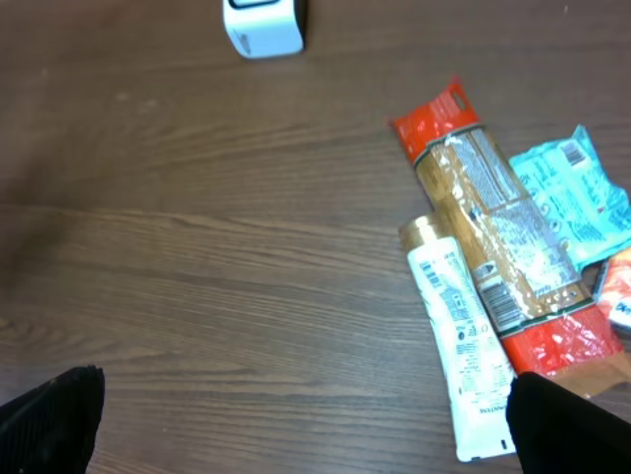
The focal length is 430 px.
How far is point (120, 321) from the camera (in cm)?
51.7
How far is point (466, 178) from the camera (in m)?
0.39
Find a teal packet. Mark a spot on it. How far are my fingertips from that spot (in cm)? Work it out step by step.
Where the fingertips would meet: at (305, 392), depth ≈ 9.5 cm
Teal packet: at (597, 224), depth ≈ 36.2 cm
Ahead = object depth − fingertip depth = 36.2 − 9.5 = 26.7 cm
Right of the fingertips ≈ 25.0 cm
Down from the fingertips ≈ -4.4 cm
Distance = √(ahead² + right² + down²) = √(26.7² + 25.0² + (-4.4)²) = 36.8 cm
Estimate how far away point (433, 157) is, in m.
0.41
